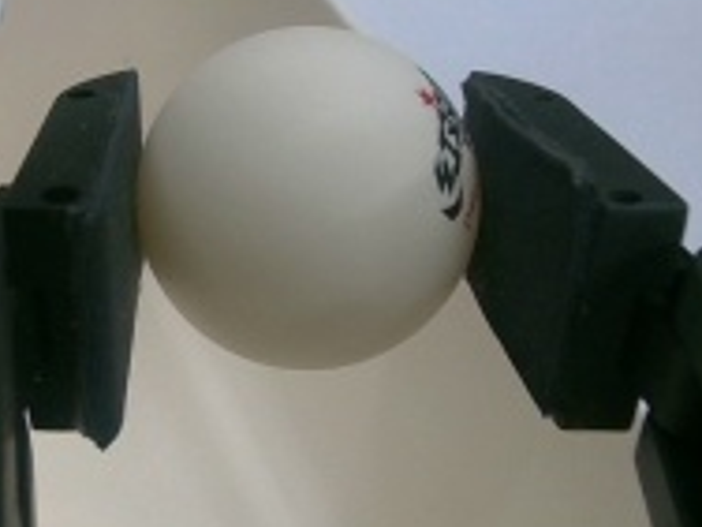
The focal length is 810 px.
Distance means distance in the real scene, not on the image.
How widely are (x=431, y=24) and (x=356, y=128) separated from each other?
0.302 meters

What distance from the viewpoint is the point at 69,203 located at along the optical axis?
0.262 ft

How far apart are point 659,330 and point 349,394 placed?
0.131 m

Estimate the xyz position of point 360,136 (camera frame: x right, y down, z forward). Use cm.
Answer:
(0.1, -1.4, 9.2)

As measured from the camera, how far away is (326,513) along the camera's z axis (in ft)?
0.800

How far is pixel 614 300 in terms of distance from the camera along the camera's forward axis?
88 mm

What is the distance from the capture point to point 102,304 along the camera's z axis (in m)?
0.081

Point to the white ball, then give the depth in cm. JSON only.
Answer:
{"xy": [311, 196], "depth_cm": 9.0}

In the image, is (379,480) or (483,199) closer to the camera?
(483,199)

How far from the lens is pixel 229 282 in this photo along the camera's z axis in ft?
0.306

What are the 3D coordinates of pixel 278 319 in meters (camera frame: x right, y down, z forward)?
(-0.009, 0.006, 0.095)

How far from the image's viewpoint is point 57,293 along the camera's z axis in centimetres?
7.9

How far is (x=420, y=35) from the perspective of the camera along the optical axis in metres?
0.372

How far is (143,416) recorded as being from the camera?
0.825 ft

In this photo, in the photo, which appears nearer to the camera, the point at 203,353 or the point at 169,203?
the point at 169,203

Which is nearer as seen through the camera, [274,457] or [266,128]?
[266,128]

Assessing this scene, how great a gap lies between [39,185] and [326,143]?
3.2 centimetres
